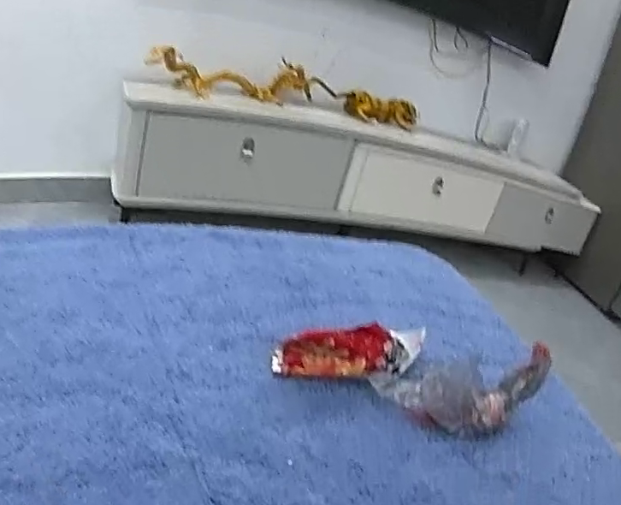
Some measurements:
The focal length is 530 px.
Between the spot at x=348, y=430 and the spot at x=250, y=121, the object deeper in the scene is the spot at x=250, y=121.
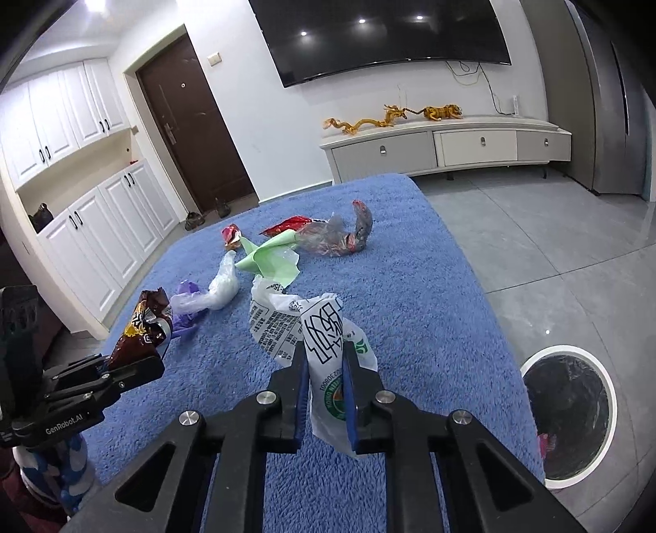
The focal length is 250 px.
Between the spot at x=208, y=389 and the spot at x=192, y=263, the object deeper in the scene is the spot at x=192, y=263.
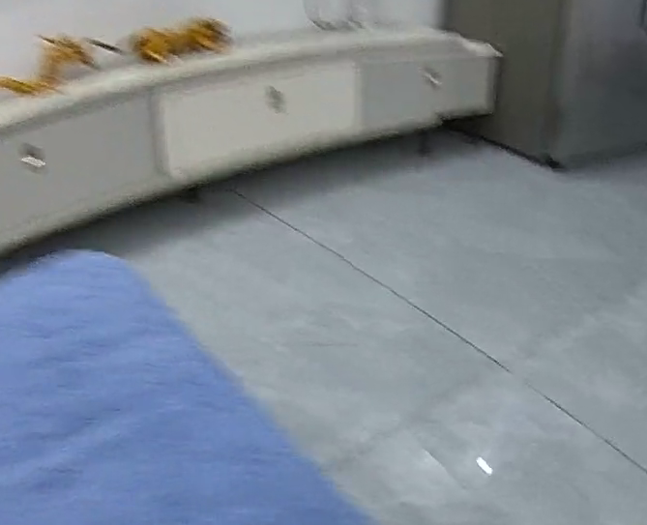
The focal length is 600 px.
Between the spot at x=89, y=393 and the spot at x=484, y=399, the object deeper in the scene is the spot at x=484, y=399.
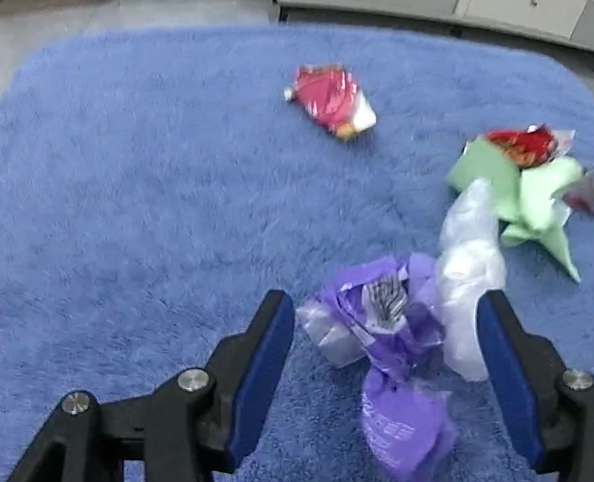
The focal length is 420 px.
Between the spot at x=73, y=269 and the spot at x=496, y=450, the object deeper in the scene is the spot at x=73, y=269.
